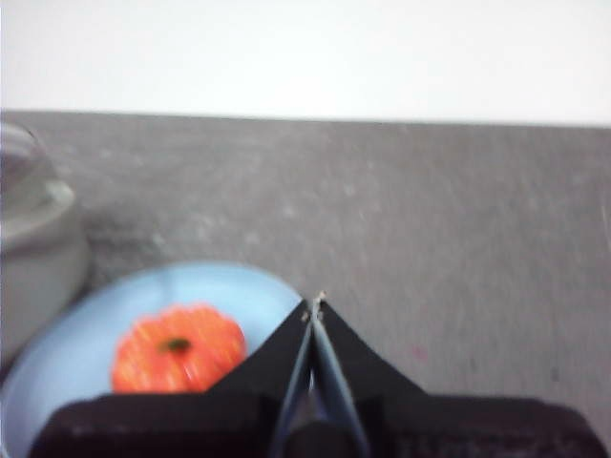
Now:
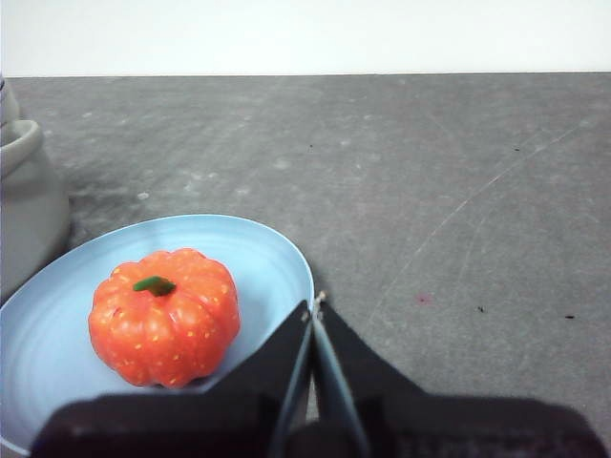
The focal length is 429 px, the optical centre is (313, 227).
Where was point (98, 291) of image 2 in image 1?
[122, 347]
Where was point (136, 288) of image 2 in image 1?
[157, 347]
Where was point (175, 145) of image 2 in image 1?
[188, 188]
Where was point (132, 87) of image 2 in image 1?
[148, 126]
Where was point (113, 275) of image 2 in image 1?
[135, 331]
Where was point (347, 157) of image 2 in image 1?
[350, 207]
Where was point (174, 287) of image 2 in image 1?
[190, 346]
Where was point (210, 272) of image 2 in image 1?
[223, 331]
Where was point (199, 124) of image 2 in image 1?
[211, 167]
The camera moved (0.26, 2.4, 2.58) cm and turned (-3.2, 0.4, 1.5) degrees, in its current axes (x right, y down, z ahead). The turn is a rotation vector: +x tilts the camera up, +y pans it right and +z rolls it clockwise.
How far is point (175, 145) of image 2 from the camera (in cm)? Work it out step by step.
In image 1: (188, 188)
Lens distortion: small
With the camera's turn undone = (188, 188) rotated by (3.2, -0.4, -1.5) degrees = (183, 167)
Shift in y = 167 − 145 = 22 px
Pixels from centre = 167 − 227 = -60 px
Depth = (focal length × move down − pixels from centre × move ahead) ÷ shift = (429 × 2.4 − (-60) × 2.58) ÷ 22 = (1029.6 − (-154.8)) ÷ 22 = 1184.4 ÷ 22 = 53.8 cm
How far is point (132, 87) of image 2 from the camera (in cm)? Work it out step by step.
In image 1: (148, 126)
Lens distortion: small
With the camera's turn undone = (148, 126) rotated by (3.2, -0.4, -1.5) degrees = (139, 105)
Shift in y = 105 − 87 = 18 px
Pixels from centre = 105 − 227 = -122 px
Depth = (focal length × move down − pixels from centre × move ahead) ÷ shift = (429 × 2.4 − (-122) × 2.58) ÷ 18 = (1029.6 − (-314.76)) ÷ 18 = 1344.36 ÷ 18 = 74.7 cm
